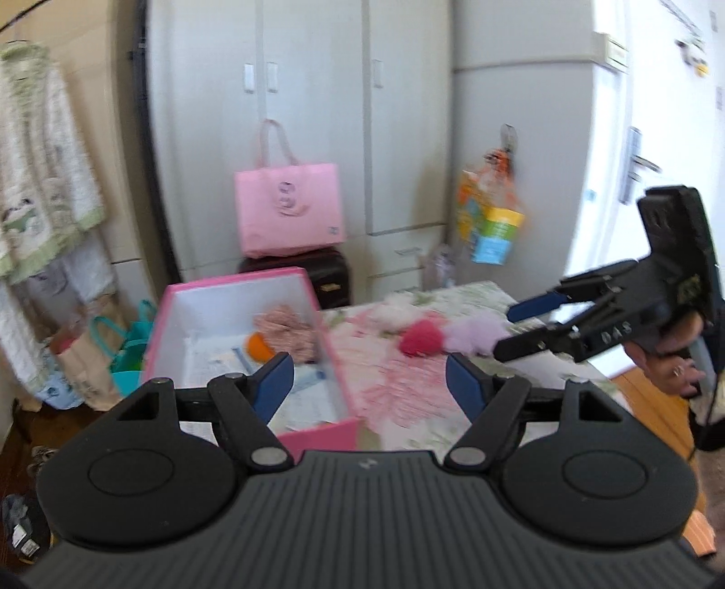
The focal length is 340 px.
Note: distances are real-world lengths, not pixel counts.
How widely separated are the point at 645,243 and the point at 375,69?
108.1 centimetres

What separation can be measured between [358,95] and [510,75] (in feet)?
1.652

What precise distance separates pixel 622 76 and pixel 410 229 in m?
0.971

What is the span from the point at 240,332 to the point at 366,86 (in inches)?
35.60

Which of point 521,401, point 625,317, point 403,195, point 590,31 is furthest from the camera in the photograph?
point 403,195

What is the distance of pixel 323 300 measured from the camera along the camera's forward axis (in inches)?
40.75

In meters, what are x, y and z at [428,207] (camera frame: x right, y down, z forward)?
(0.252, -0.288, 1.321)

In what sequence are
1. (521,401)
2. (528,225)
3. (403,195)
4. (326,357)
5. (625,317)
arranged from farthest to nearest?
(403,195), (528,225), (326,357), (625,317), (521,401)

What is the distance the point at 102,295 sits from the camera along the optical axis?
37.77 inches

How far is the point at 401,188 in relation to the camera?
1.234 metres

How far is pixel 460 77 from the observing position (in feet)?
3.575

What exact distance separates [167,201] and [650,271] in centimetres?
114.2

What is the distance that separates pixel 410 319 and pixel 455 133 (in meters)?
0.981

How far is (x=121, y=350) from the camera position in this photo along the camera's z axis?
35.14 inches

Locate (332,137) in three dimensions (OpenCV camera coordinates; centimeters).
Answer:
(-10.8, -46.9, 104.6)

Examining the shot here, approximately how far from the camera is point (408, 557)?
0.035m

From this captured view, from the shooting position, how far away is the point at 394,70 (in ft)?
3.296

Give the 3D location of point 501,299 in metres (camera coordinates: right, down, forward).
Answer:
(0.265, 0.039, 0.622)

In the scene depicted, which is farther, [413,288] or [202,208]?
[413,288]

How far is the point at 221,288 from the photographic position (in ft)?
1.517

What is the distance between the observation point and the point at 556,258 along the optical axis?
82.7cm

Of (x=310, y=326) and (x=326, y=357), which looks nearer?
(x=326, y=357)
